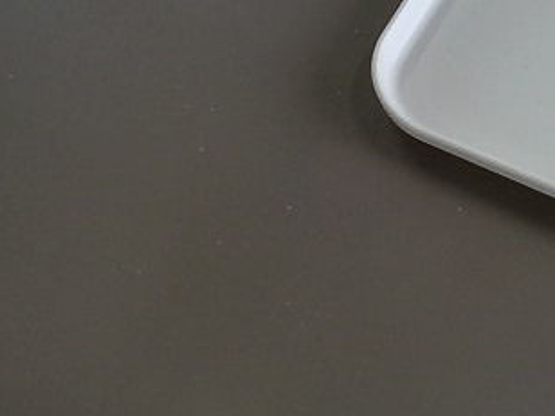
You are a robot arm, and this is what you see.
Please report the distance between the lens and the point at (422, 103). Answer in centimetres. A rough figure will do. The point at (422, 103) lies at roughly 32 centimetres from the camera.
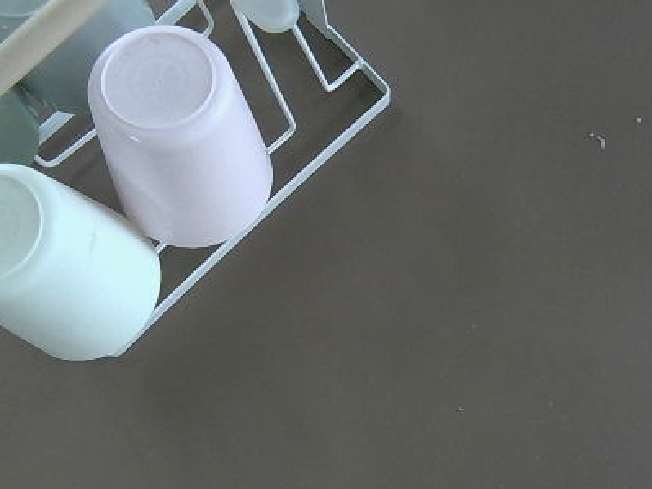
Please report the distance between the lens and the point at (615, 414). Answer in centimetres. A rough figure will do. The point at (615, 414) lies at roughly 42 centimetres from the camera.
